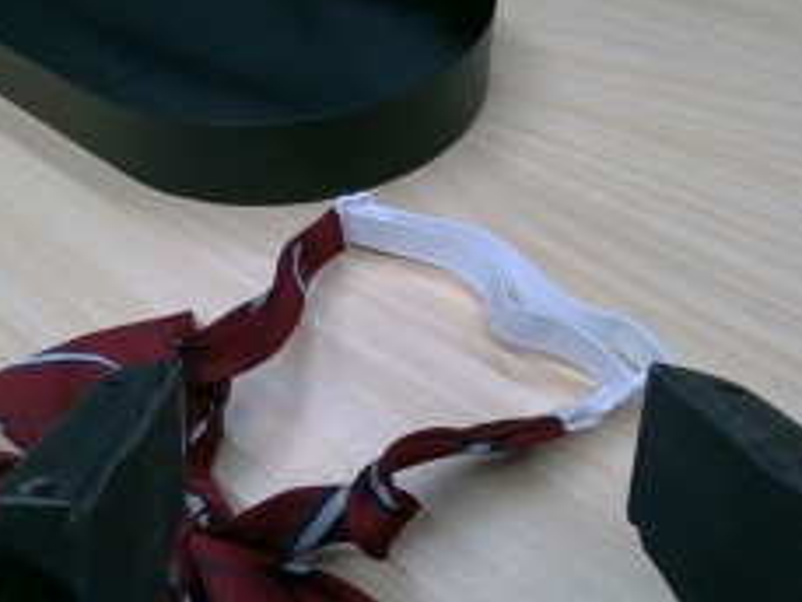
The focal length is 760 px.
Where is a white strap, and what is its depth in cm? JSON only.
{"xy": [541, 316], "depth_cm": 19.5}
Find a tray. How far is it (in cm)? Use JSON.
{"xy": [257, 64], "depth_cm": 28.9}
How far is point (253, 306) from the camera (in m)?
0.195
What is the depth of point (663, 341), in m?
0.197
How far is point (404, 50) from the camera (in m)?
0.291
